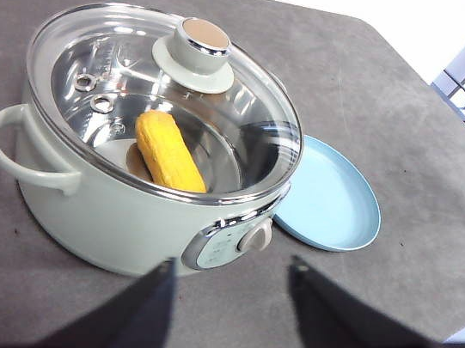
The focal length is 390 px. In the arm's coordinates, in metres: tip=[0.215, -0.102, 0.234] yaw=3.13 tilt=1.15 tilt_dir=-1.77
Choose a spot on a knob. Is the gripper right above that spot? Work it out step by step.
Knob: at (202, 48)
Going straight down, the gripper lands: below the picture
Offset right in the picture: about -0.012 m
Offset up in the picture: about 0.205 m
Picture right, in the arm's axes = (cos(yaw), sin(yaw)) = (cos(3.13), sin(3.13)) = (-1.000, 0.012)
Picture up, in the arm's axes = (-sin(yaw), cos(yaw)) = (-0.012, -1.000)
Move = offset right * picture right + offset up * picture up = -0.012 * (-1.000, 0.012) + 0.205 * (-0.012, -1.000) = (0.010, -0.205) m
Target = tip + move = (0.215, -0.102) + (0.010, -0.205) = (0.225, -0.307) m
Length of the move = sqrt(0.010^2 + (-0.205)^2) = 0.205 m
Lined up (within 0.02 m)? 0.205 >= 0.02, so no
